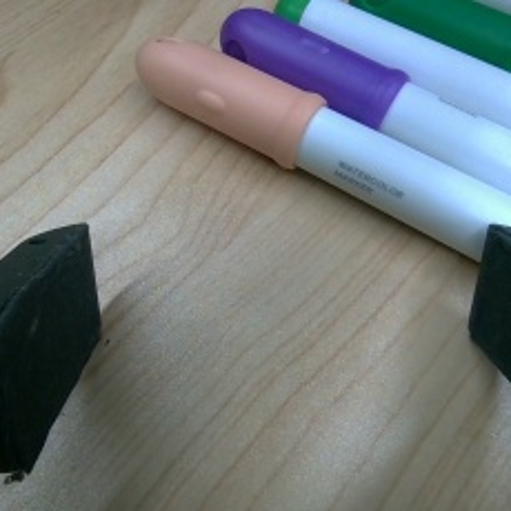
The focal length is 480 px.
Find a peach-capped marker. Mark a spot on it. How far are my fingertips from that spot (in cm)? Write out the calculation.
Where the fingertips would meet: pixel (294, 275), depth ≈ 11.2 cm
Peach-capped marker: pixel (276, 116), depth ≈ 10.5 cm
Ahead = object depth - fingertip depth = 10.5 - 11.2 = -0.7 cm
Right of the fingertips ≈ -0.4 cm
Down from the fingertips ≈ -3.5 cm
Straight-line distance = √(ahead² + right² + down²) = √((-0.7)² + (-0.4)² + (-3.5)²) = 3.6 cm
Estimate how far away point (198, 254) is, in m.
0.108
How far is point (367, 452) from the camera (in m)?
0.091
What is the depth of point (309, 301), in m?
0.104
